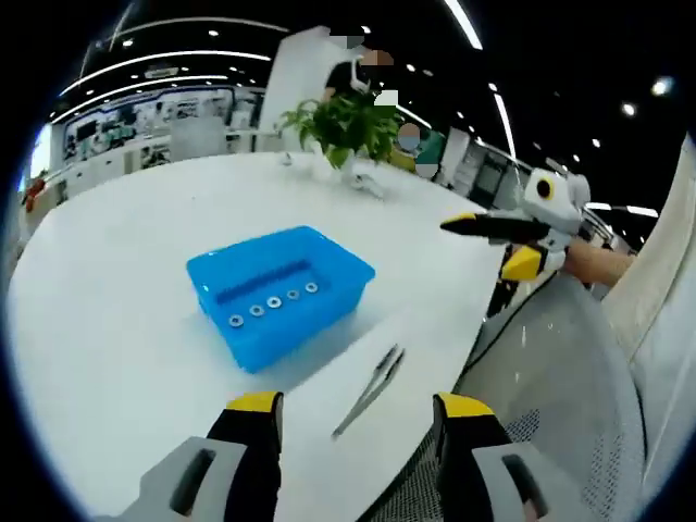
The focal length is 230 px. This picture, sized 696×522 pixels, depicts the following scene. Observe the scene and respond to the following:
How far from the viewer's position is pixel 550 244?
18.4cm

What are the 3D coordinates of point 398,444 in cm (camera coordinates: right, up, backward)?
(3.1, -13.4, -15.5)

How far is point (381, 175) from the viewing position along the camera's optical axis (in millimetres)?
1103

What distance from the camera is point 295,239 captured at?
0.281 m

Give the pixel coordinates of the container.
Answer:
(281, 291)

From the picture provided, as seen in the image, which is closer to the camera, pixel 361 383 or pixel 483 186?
pixel 361 383

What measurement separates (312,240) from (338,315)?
107mm

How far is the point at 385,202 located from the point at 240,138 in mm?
3388

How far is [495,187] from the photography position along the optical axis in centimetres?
435.8

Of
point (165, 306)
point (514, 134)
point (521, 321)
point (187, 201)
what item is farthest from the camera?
point (514, 134)

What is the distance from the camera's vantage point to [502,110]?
9.045 feet

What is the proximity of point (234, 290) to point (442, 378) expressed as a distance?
0.248 meters

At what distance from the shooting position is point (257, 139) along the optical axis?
2.518 m

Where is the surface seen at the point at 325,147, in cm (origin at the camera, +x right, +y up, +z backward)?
(-10.4, 40.1, -58.6)

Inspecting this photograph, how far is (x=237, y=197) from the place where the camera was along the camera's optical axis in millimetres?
438

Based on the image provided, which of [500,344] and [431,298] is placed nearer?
[500,344]

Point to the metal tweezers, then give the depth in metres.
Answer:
[371, 388], 0.195 metres

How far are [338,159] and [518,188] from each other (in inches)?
212.44

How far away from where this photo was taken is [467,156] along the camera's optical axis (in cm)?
439.0
